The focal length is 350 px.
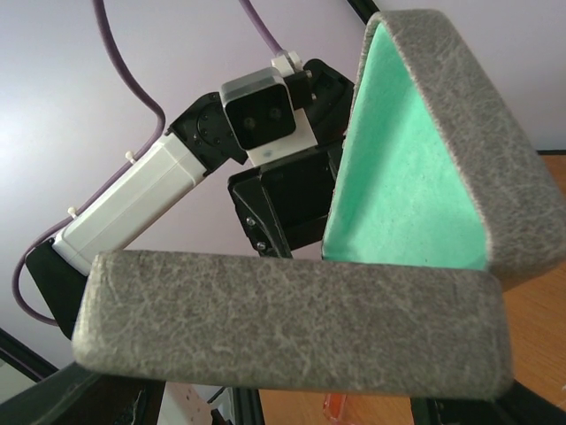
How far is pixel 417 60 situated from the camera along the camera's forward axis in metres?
0.074

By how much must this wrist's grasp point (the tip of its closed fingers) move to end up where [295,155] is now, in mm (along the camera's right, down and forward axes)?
(8, -72, 149)

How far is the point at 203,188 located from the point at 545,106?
0.653 m

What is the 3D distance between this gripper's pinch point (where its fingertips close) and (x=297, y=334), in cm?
4.6

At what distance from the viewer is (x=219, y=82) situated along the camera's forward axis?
0.709 meters

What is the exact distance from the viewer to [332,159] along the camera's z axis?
0.241m

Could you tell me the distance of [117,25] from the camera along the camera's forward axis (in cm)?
65.3

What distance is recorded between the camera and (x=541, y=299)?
43.3 centimetres

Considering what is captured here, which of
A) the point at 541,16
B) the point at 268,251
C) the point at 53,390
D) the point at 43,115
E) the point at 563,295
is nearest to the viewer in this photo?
the point at 53,390

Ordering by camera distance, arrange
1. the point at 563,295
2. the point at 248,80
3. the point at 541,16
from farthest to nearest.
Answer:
the point at 541,16
the point at 563,295
the point at 248,80

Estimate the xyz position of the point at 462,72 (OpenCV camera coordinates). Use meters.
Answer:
(0.038, -0.029, 0.072)

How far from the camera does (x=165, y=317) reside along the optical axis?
0.052 m

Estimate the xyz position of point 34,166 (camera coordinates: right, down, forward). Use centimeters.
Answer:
(-47.9, -8.4, 65.9)

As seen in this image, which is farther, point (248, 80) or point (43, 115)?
point (43, 115)

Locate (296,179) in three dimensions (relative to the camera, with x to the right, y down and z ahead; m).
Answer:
(0.010, -0.022, 0.245)

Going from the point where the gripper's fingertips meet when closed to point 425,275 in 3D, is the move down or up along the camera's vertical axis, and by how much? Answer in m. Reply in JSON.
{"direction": "up", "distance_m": 0.022}

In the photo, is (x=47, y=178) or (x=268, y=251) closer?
(x=268, y=251)

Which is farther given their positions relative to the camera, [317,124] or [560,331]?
[560,331]

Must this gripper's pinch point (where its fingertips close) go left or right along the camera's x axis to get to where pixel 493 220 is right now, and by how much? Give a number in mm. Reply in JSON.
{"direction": "right", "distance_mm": 34}

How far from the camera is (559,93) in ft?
1.802

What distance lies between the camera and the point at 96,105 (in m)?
0.663

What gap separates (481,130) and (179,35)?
2.420ft

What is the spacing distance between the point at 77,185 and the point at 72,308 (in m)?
0.415

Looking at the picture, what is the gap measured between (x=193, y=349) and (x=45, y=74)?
30.47 inches

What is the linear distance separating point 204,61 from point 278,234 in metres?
0.600

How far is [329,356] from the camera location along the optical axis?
0.167ft

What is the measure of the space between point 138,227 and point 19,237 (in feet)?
1.652
